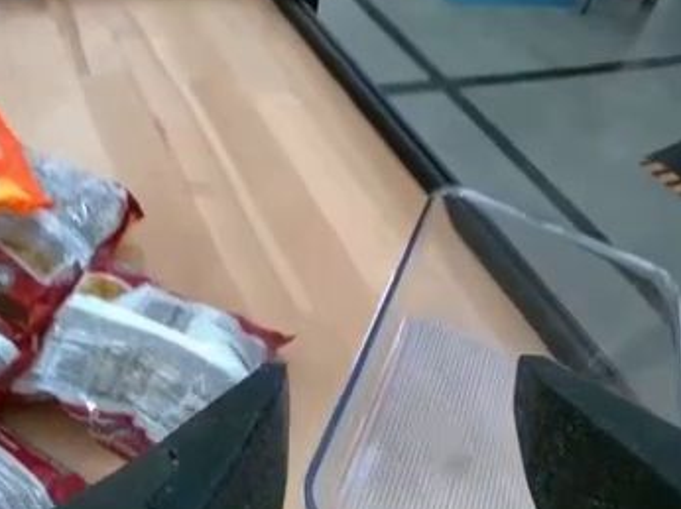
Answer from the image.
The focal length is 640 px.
Measure the sideways offset of the red Maruchan packet at (146, 352) from the jaws. In millimeters, please. 111 millimeters left, approximately.
left or right to line up w/ the red-and-white packet at (18, 260)? I'm going with left.
Question for the scene: gripper goes 500 millimeters ahead in its facing direction — is the red Maruchan packet at (146, 352) still beyond it? No.
After going 600 millimeters forward, am I still short of the red-and-white packet at (18, 260)? No.
